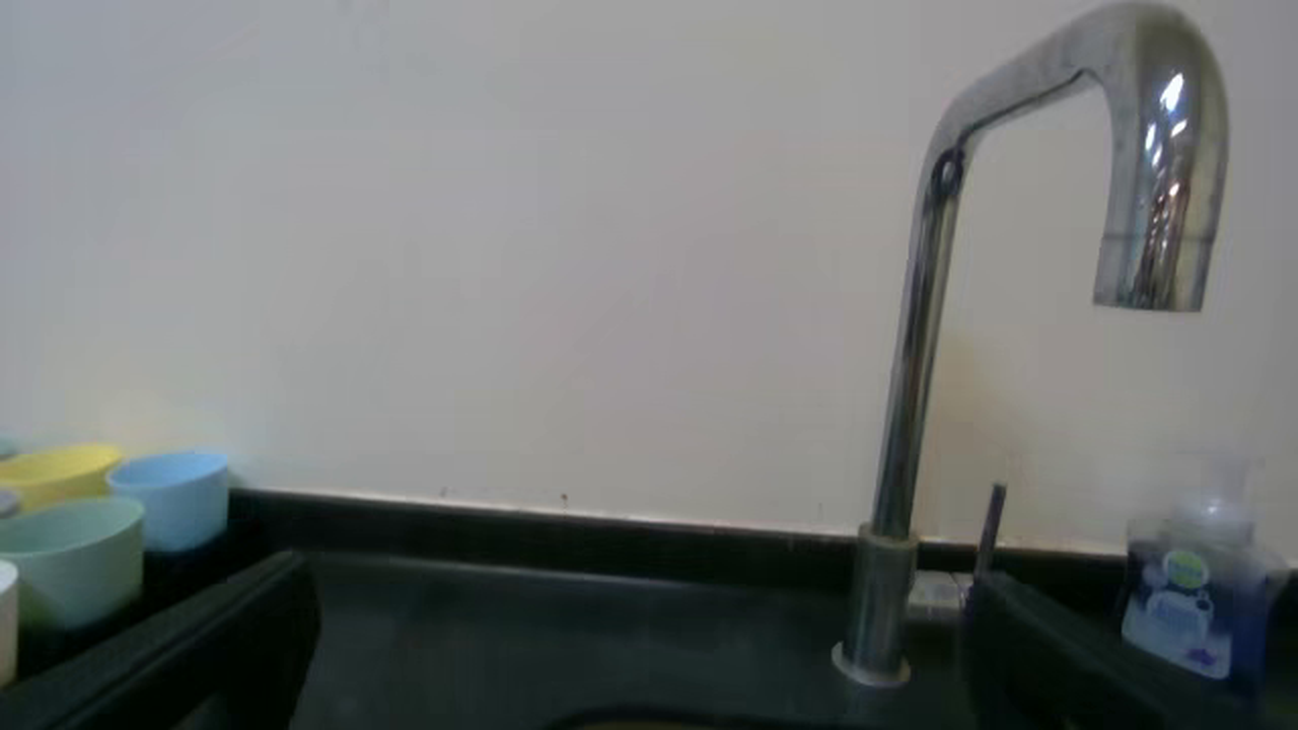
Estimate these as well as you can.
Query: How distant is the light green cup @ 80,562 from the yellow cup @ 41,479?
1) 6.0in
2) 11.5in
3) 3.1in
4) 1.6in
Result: 1
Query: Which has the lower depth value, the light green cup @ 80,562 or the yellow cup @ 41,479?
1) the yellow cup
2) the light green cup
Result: 2
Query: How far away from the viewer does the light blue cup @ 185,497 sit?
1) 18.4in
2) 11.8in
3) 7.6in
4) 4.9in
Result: 1
